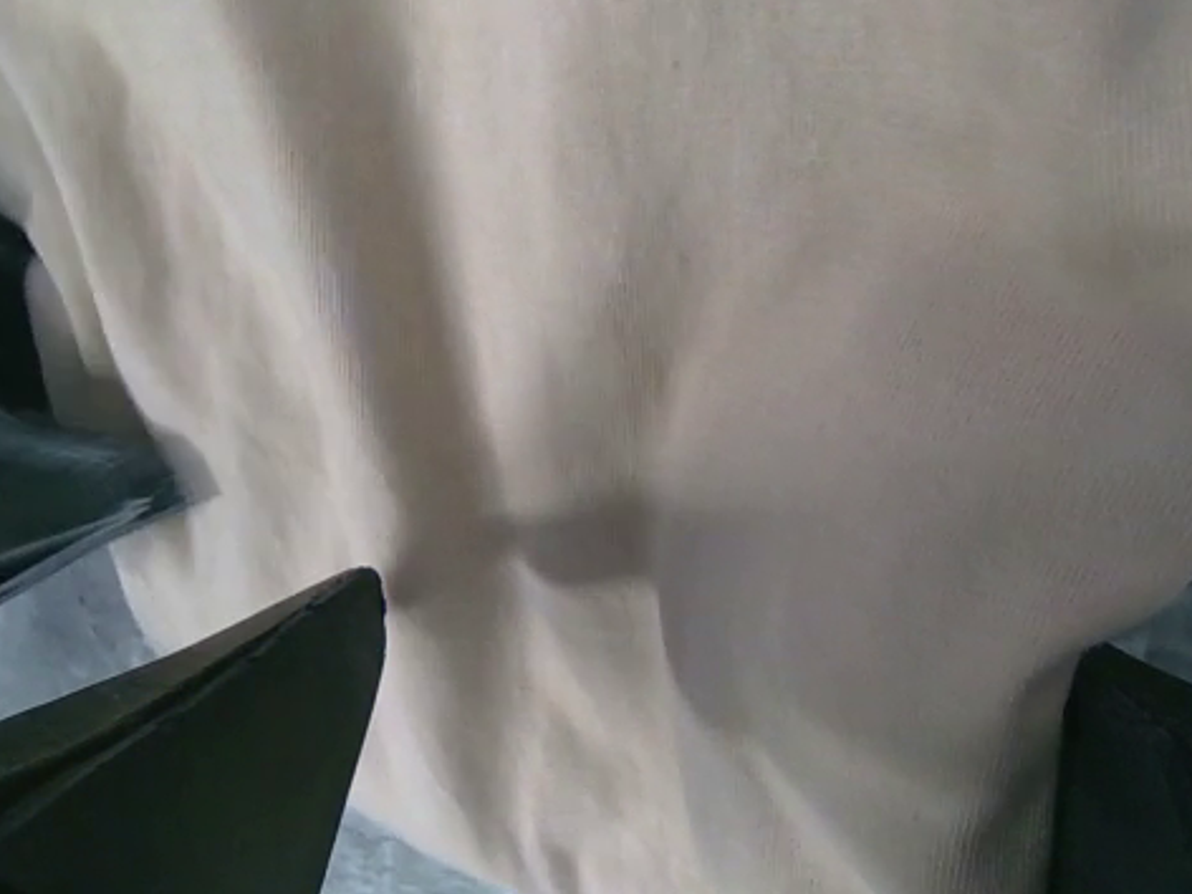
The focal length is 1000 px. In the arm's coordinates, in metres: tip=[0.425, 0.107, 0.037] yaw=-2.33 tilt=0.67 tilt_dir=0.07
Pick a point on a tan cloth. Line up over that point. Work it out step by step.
Tan cloth: at (748, 279)
Going straight down, the gripper lands at: (663, 592)
Error right in the image ≈ 0.010 m
Error up in the image ≈ 0.046 m
Image right, in the arm's axes = (cos(yaw), sin(yaw)) = (cos(-2.33), sin(-2.33)) = (-0.688, -0.725)
Image up, in the arm's axes = (-sin(yaw), cos(yaw)) = (0.725, -0.688)
Move = error right × image right + error up × image up = 0.010 × (-0.688, -0.725) + 0.046 × (0.725, -0.688) = (0.026, -0.039) m
Target = tip + move = (0.425, 0.107) + (0.026, -0.039) = (0.451, 0.068) m
Length of the move = √(0.026² + (-0.039)²) = 0.047 m
Already lined up (within 0.02 m)? 0.047 ≥ 0.02, so no
